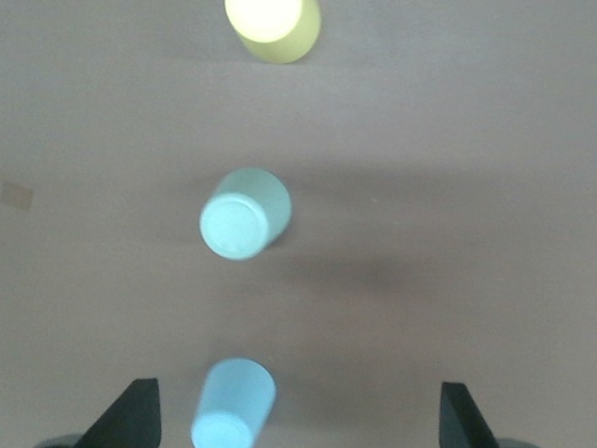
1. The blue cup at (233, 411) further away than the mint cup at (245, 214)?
Yes
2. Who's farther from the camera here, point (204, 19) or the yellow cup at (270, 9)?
Point (204, 19) is more distant.
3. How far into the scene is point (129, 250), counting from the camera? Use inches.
Depth: 19.6 in.
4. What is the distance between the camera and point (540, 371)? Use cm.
That's 48.9 cm.
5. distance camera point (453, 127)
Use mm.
435 mm from the camera.
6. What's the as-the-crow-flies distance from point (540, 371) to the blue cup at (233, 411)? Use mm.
Looks like 322 mm.
